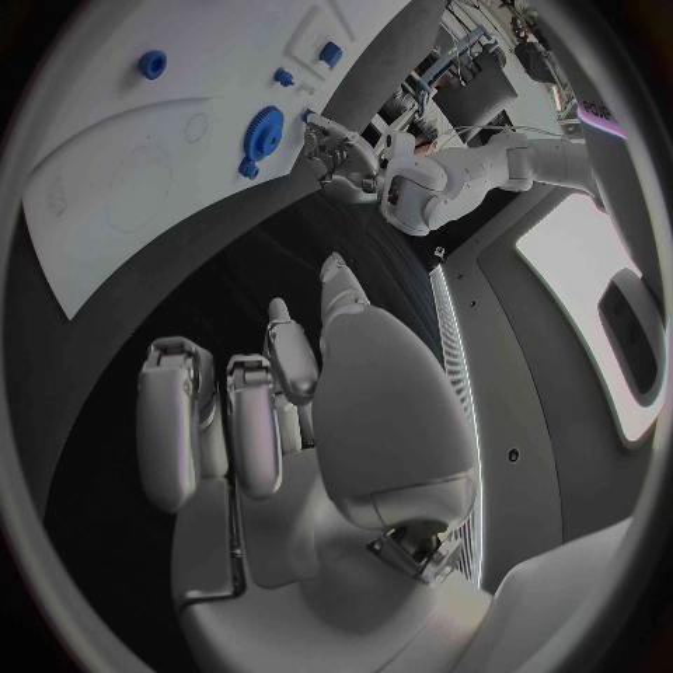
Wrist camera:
Input: Check whether the distance from the camera to the gear at (262, 135) exceeds 100 millimetres.
Output: Yep
Input: How far away does point (494, 370) sit from the point where this was shot?
Output: 1376 millimetres
Input: Of point (288, 189) and point (490, 230), which one is farther from the camera?
Output: Point (490, 230)
